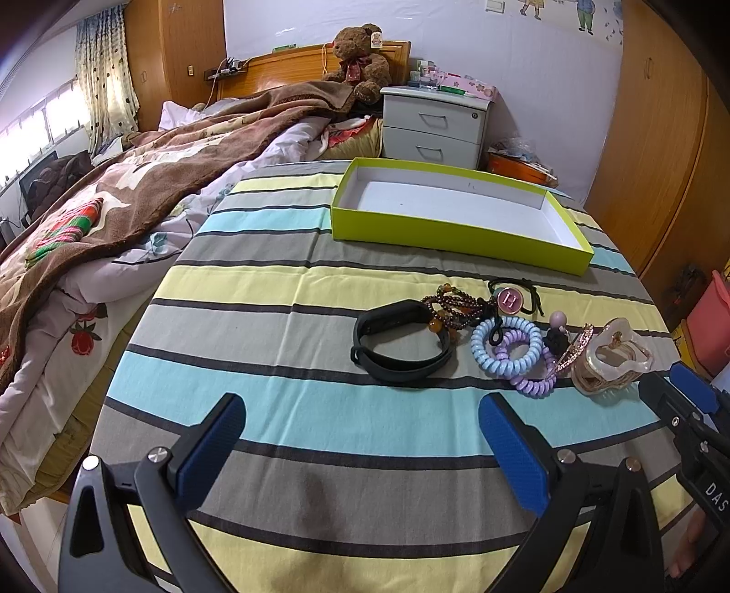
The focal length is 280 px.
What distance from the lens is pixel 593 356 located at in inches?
5.59

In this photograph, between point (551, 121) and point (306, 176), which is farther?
point (551, 121)

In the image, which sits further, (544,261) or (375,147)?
(375,147)

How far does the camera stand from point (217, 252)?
0.253 meters

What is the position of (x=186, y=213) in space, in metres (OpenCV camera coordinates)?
(-0.332, -0.191, 0.435)

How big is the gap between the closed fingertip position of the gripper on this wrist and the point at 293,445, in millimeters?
55

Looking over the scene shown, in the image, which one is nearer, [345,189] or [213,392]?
[213,392]

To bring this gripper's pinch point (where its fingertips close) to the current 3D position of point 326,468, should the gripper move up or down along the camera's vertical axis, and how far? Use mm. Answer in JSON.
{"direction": "down", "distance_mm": 48}

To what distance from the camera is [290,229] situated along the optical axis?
0.274 meters

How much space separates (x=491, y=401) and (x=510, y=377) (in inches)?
2.97

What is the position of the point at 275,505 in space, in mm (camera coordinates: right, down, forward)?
(-45, 101, 118)

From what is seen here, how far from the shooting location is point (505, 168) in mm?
1007

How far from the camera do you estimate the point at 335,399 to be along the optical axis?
0.528ft

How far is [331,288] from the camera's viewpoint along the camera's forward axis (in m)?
0.217

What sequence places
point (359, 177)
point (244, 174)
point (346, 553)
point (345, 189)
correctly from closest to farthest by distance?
point (346, 553), point (345, 189), point (359, 177), point (244, 174)

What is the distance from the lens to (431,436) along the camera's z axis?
0.145 meters

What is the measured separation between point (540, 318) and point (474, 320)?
0.068m

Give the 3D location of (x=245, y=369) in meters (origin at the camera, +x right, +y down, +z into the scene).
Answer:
(-0.076, 0.037, 0.172)

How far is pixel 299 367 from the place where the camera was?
0.571 feet

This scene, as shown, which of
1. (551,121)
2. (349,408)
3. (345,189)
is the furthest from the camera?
(551,121)

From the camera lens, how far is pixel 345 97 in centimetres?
91.4

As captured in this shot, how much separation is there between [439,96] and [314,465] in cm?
109.8

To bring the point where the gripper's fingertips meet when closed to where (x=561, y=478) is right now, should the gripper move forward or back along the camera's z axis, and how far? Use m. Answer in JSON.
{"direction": "back", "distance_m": 0.076}

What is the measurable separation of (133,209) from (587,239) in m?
0.849

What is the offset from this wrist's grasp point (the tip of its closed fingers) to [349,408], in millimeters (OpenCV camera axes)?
(-6, 20, 27)

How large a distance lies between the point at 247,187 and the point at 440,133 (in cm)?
83.6

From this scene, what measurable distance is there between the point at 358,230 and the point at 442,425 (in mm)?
178
